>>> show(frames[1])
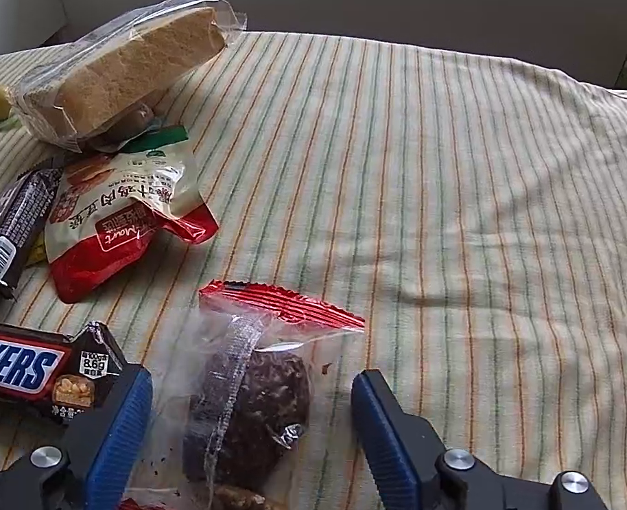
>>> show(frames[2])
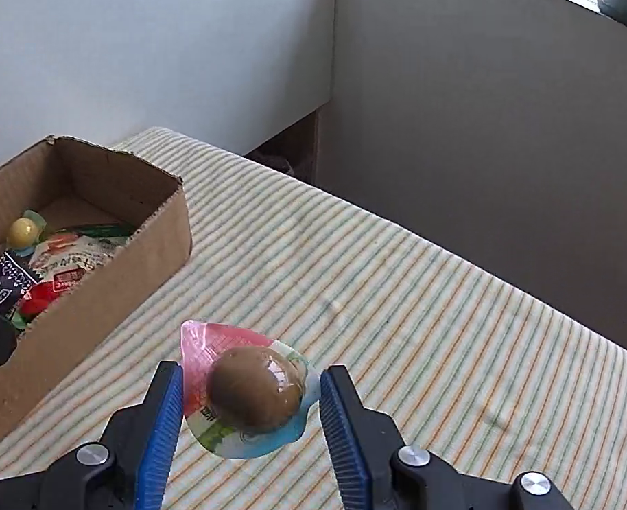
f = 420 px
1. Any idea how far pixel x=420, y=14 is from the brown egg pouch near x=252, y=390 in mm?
664 mm.
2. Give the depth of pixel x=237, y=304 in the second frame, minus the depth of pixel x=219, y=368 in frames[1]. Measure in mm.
170 mm.
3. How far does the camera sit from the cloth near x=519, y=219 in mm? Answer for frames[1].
179 mm.
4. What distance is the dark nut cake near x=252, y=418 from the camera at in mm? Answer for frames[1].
100 mm.
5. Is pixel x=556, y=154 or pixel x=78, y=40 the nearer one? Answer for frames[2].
Pixel x=78, y=40.
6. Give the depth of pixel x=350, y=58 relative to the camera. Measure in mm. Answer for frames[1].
260 mm.
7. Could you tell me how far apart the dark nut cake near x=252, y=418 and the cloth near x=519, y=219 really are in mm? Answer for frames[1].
148 mm.
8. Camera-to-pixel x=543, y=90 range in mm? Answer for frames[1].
257 mm.
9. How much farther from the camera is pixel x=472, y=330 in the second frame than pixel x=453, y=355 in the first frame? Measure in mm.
132 mm.
